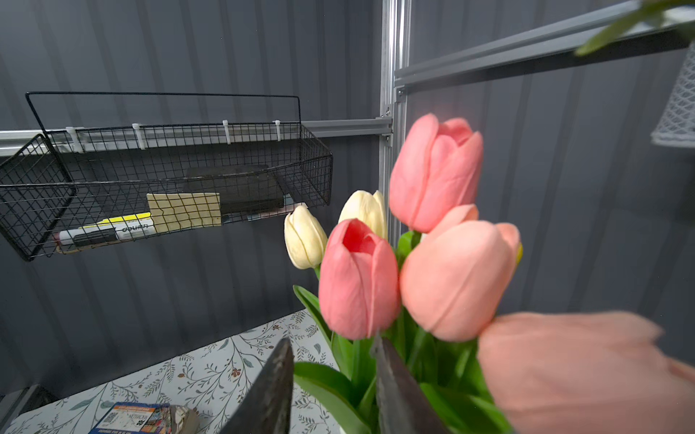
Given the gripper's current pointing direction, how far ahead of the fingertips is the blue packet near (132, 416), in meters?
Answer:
0.115 m
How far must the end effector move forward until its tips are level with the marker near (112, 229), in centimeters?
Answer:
18.8 cm
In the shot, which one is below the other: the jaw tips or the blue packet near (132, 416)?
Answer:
The blue packet near (132, 416)
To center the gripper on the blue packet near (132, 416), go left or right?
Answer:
Left
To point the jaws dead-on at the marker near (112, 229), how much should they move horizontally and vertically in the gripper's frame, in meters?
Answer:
Left: 0.272 m; down: 0.059 m
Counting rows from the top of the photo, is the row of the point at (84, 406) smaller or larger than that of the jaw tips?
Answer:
Larger
